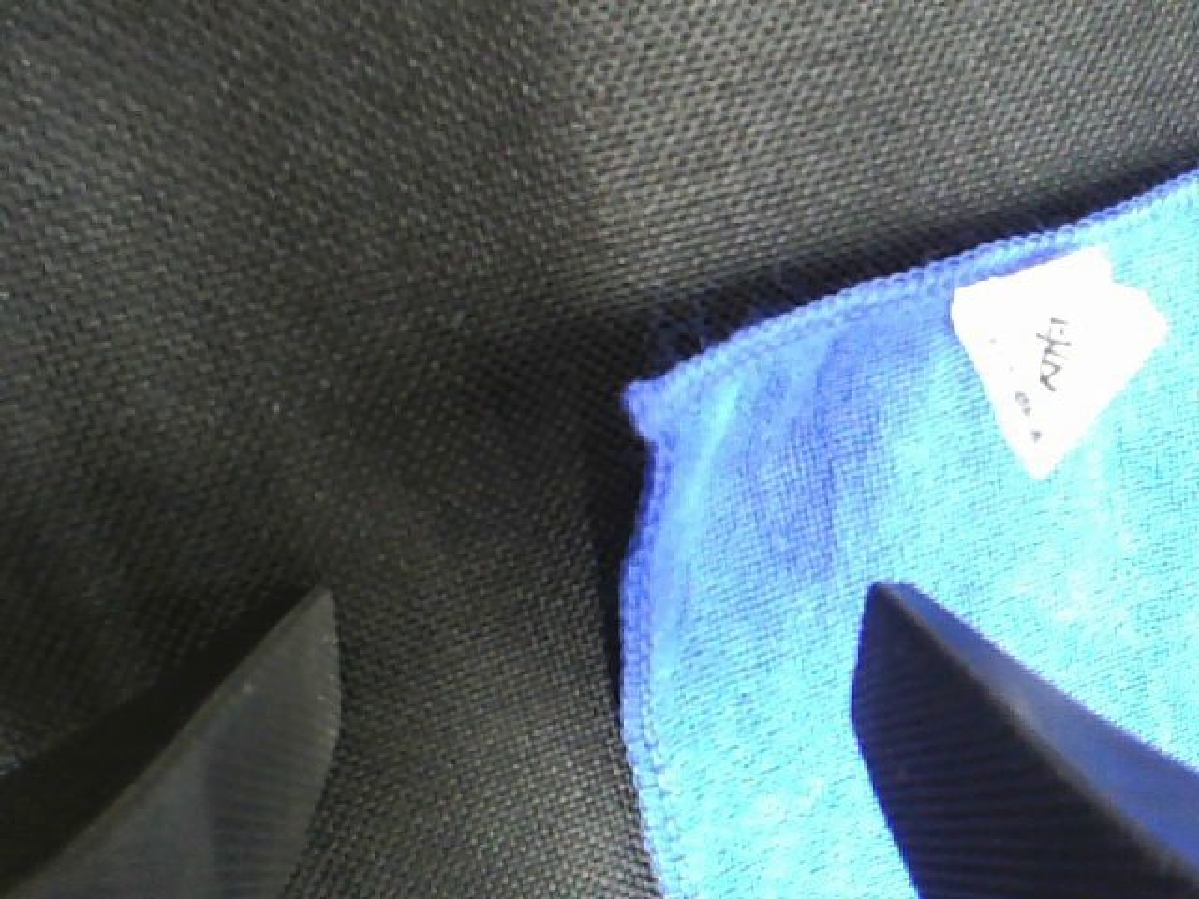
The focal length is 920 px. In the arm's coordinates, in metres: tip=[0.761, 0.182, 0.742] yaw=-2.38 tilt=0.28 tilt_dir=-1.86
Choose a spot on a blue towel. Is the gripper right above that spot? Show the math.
Blue towel: at (834, 457)
Spot straight below the gripper: (577, 619)
Error right in the image ≈ 0.038 m
Error up in the image ≈ 0.021 m
Image right, in the arm's axes = (cos(yaw), sin(yaw)) = (cos(-2.38), sin(-2.38)) = (-0.724, -0.690)
Image up, in the arm's axes = (-sin(yaw), cos(yaw)) = (0.690, -0.724)
Move = error right × image right + error up × image up = 0.038 × (-0.724, -0.690) + 0.021 × (0.690, -0.724) = (-0.013, -0.041) m
New position = tip + move = (0.761, 0.182) + (-0.013, -0.041) = (0.748, 0.141) m
Distance to move = √((-0.013)² + (-0.041)²) = 0.043 m
Lined up (within 0.02 m)? 0.043 ≥ 0.02, so no
